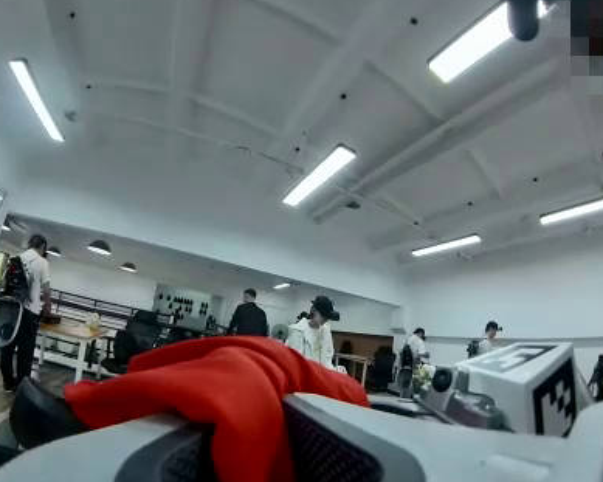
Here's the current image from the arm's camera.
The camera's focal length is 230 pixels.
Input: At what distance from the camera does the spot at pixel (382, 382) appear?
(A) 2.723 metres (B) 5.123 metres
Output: (B)
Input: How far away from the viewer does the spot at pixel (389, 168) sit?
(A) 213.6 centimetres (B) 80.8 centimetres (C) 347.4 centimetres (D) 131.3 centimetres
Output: (C)
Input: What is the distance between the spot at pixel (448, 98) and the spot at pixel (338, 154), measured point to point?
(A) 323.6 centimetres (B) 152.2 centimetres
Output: (B)
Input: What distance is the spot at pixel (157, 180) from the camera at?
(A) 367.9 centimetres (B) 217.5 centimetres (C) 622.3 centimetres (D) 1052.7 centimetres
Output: (A)
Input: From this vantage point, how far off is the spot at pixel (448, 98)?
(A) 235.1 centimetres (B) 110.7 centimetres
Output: (A)
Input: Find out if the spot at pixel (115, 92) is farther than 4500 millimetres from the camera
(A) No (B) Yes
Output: (A)
